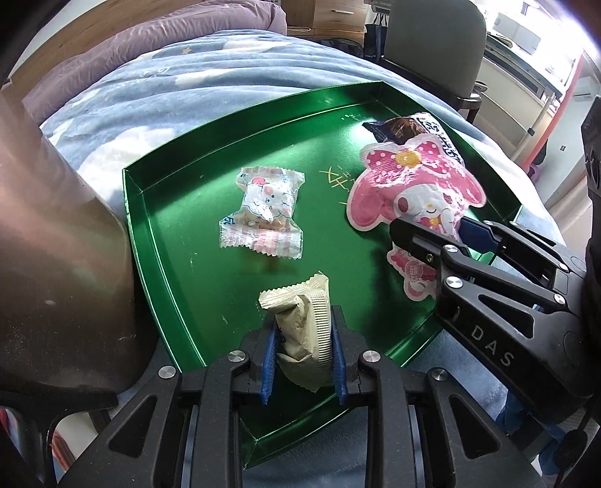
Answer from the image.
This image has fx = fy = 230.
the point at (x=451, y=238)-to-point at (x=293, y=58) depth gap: 8 inches
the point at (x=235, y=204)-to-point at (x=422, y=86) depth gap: 18 inches
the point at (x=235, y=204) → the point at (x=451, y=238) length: 6 inches
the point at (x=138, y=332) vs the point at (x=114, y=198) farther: the point at (x=114, y=198)
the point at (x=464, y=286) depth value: 3 inches
